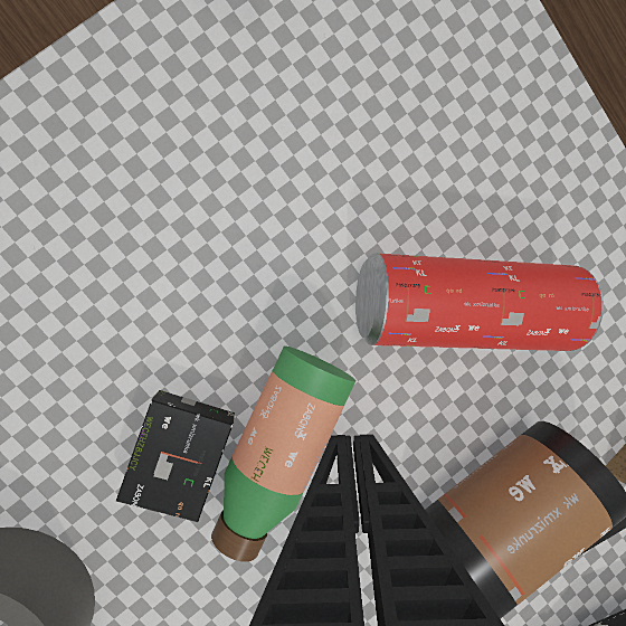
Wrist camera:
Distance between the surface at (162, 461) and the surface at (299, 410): 85 millimetres
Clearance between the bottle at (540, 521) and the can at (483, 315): 45 millimetres
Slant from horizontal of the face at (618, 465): 90°
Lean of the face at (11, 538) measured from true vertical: 0°
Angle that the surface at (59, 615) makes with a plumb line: 0°
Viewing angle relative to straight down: 9°
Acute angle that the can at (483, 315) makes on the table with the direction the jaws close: 4°
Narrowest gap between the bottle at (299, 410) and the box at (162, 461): 5 millimetres
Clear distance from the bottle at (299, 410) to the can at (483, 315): 22 millimetres
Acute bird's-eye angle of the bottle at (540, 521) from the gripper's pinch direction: 34°
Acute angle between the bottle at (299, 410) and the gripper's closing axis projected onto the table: 63°
